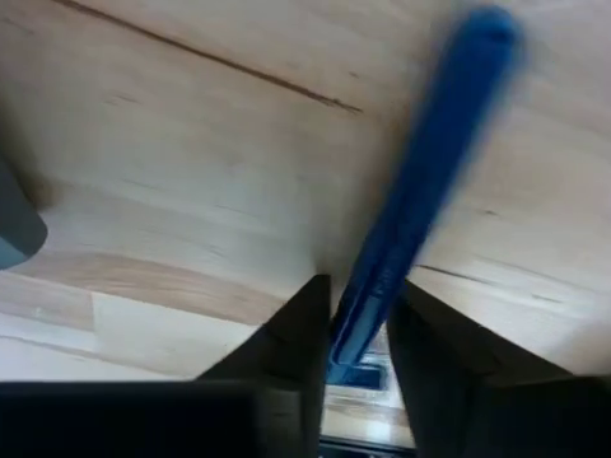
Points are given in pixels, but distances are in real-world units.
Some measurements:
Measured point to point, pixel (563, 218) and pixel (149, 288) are 0.107 metres apart.
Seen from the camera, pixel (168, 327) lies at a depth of 0.138 metres.
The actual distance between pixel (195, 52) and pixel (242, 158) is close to 0.022 metres.
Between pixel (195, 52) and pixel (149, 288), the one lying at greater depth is pixel (149, 288).
